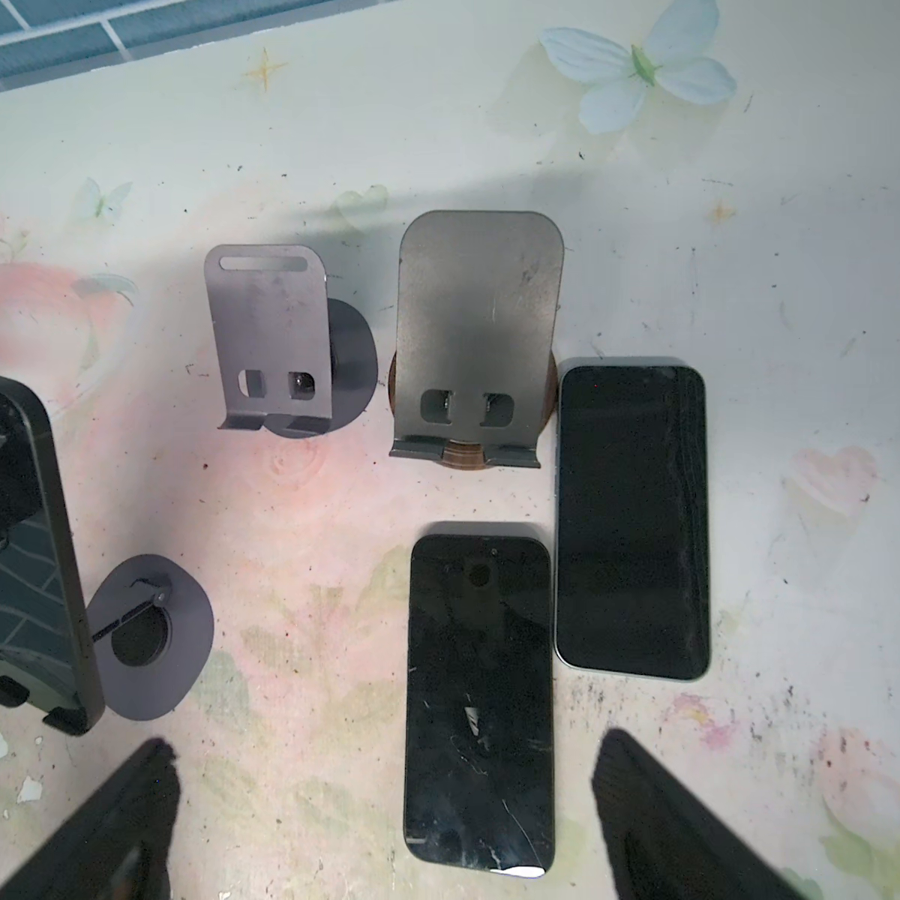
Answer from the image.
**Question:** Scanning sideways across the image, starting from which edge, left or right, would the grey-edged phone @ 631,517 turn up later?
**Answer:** left

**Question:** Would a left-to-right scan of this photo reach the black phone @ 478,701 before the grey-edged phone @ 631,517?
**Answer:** yes

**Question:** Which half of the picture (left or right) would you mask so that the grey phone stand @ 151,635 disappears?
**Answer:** left

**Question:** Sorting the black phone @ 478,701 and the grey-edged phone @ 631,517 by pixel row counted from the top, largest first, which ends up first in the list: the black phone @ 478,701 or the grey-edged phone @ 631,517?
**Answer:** the black phone

